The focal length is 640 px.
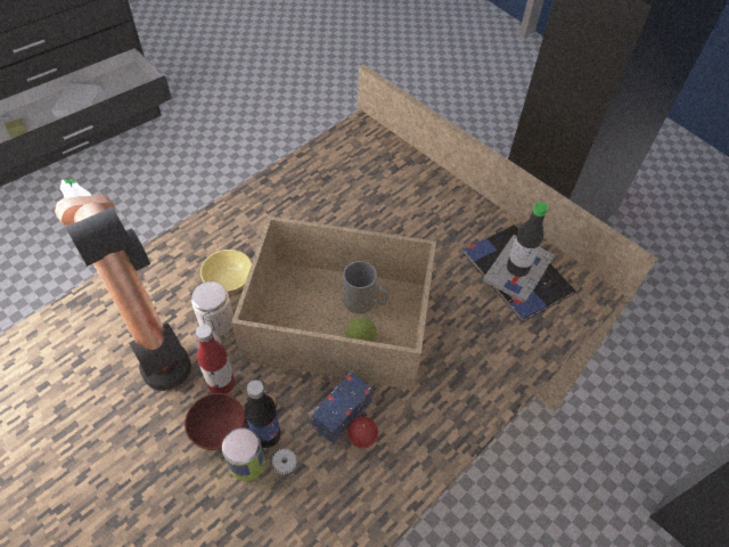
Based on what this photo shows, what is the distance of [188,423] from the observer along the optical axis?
135.1 centimetres

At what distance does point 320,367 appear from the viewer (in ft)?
4.701

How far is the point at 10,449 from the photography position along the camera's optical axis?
4.393 feet

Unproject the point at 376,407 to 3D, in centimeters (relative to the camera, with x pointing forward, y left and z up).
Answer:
(141.8, -2.7, -29.7)

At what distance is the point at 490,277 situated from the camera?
1.603 metres

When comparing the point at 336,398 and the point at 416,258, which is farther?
the point at 416,258

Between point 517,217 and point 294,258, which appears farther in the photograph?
point 517,217

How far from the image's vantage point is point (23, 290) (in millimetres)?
2408

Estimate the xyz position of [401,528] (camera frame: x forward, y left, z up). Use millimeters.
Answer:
(1270, -74, -506)

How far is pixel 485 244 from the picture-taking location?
5.507 feet

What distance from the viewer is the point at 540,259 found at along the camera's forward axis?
1.641 metres

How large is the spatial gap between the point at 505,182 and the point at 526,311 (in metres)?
0.364

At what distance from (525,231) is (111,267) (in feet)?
2.969

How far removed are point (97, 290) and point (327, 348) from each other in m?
0.634

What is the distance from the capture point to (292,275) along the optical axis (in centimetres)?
161.7

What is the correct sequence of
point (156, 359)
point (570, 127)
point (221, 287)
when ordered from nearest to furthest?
point (156, 359) → point (221, 287) → point (570, 127)

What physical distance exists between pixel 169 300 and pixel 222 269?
0.151 meters
